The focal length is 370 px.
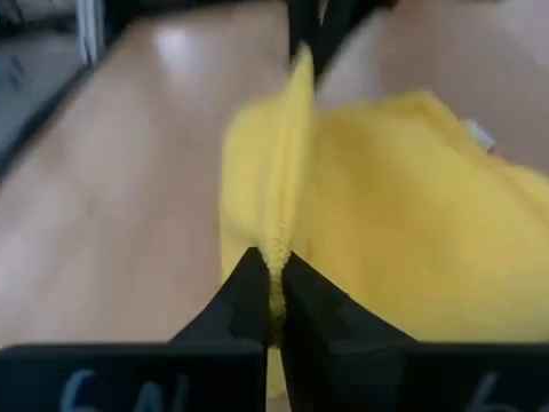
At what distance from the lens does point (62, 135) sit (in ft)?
0.896

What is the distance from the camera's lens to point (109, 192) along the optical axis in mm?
219

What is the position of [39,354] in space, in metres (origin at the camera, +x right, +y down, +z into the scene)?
(-0.023, 0.015, 0.035)

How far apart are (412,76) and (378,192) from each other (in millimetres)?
118

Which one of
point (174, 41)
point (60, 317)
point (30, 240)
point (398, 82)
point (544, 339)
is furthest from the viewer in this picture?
point (174, 41)

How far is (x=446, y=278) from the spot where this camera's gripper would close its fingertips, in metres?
0.077

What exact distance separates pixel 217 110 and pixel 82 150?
0.101 meters

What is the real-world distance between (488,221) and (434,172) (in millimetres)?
36

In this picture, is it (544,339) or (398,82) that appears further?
(398,82)

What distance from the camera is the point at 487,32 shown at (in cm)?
28.5

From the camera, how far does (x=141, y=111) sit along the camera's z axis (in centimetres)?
28.0

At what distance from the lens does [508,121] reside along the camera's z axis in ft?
0.704

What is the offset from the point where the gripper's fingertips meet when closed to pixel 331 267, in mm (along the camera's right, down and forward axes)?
(22, 6, 43)

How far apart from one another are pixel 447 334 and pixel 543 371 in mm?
110

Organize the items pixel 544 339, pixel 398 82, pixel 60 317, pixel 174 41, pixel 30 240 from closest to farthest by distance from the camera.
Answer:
pixel 544 339
pixel 60 317
pixel 30 240
pixel 398 82
pixel 174 41

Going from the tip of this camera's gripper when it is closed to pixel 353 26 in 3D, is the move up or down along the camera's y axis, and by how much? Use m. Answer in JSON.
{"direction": "up", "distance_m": 0.112}

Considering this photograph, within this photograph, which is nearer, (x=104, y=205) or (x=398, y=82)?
(x=104, y=205)

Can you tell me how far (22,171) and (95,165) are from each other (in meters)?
0.060

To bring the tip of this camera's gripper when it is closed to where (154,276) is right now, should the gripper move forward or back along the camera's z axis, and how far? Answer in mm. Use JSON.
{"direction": "forward", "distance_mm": 62}

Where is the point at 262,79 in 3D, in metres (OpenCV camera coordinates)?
(-0.010, -0.097, 0.286)

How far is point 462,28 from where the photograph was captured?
29.5 centimetres

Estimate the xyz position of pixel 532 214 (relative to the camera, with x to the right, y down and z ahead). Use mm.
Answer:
(107, 4, 164)

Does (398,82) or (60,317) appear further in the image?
(398,82)

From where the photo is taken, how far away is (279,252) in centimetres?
10.0

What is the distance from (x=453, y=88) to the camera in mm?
243

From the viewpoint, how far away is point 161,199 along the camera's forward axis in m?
0.208

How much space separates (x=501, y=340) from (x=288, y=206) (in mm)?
90
